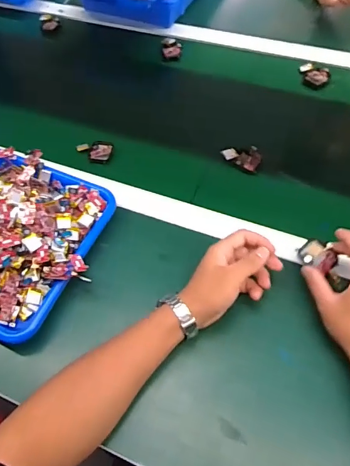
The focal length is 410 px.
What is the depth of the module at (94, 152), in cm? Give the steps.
Edges: (75, 149), (113, 153)
True size ≈ 6.2 cm
Apparent size = √((113 − 75)² + (153 − 149)²) = 38 px
Distance = focal length × true size / apparent size = 410 × 6.2 / 38 = 66.9 cm
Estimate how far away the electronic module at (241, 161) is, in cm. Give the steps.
Edges: (220, 150), (256, 172)
True size ≈ 6.6 cm
Apparent size = √((256 − 220)² + (172 − 150)²) = 42 px
Distance = focal length × true size / apparent size = 410 × 6.6 / 42 = 64.4 cm
